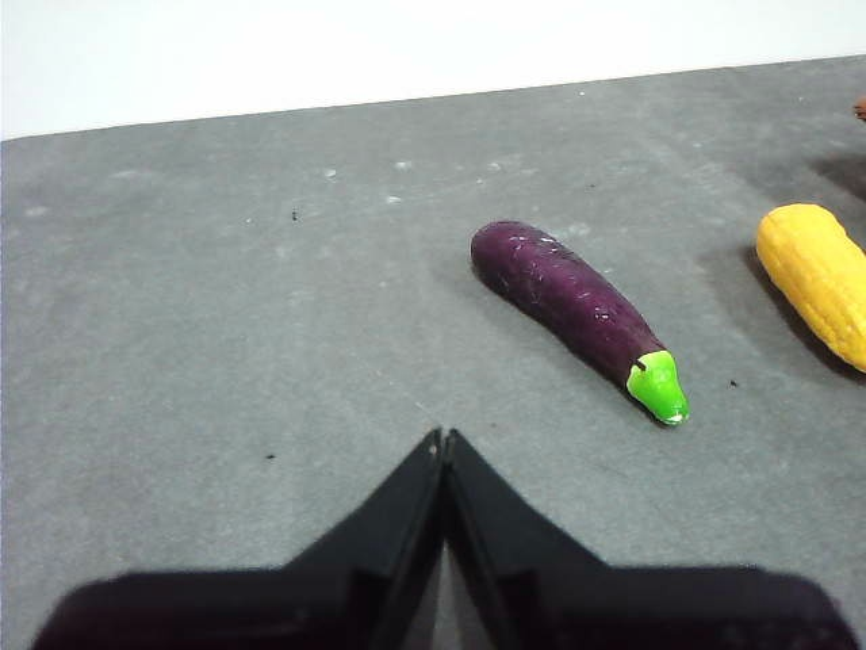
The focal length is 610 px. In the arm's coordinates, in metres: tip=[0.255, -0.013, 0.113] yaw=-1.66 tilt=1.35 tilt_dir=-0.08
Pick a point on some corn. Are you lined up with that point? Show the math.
Corn: pixel (819, 283)
Going straight down, the gripper lands: below the picture
Error right in the picture ≈ 0.185 m
Error up in the picture ≈ 0.173 m
Picture right, in the arm's axes = (cos(yaw), sin(yaw)) = (cos(-1.66), sin(-1.66)) = (-0.089, -0.996)
Picture up, in the arm's axes = (-sin(yaw), cos(yaw)) = (0.996, -0.089)
Move = error right · picture right + error up · picture up = 0.185 · (-0.089, -0.996) + 0.173 · (0.996, -0.089) = (0.156, -0.200) m
New position = tip + move = (0.255, -0.013) + (0.156, -0.200) = (0.411, -0.213) m
Distance to move = √(0.156² + (-0.200)²) = 0.254 m
Lined up (within 0.02 m)? 0.254 ≥ 0.02, so no
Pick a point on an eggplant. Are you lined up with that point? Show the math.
Eggplant: pixel (575, 316)
Going straight down, the gripper lands: below the picture
Error right in the picture ≈ 0.064 m
Error up in the picture ≈ 0.163 m
Picture right, in the arm's axes = (cos(yaw), sin(yaw)) = (cos(-1.66), sin(-1.66)) = (-0.089, -0.996)
Picture up, in the arm's axes = (-sin(yaw), cos(yaw)) = (0.996, -0.089)
Move = error right · picture right + error up · picture up = 0.064 · (-0.089, -0.996) + 0.163 · (0.996, -0.089) = (0.157, -0.078) m
New position = tip + move = (0.255, -0.013) + (0.157, -0.078) = (0.412, -0.091) m
Distance to move = √(0.157² + (-0.078)²) = 0.175 m
Lined up (within 0.02 m)? 0.175 ≥ 0.02, so no
